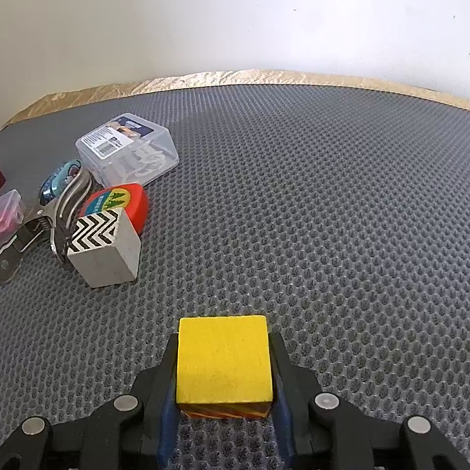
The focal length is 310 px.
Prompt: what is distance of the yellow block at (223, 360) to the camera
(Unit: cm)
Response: 9.7 cm

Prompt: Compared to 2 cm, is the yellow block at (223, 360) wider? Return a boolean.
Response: true

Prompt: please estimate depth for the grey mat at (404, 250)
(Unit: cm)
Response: 15.2 cm

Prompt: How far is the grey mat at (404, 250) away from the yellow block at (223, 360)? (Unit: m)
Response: 0.120 m

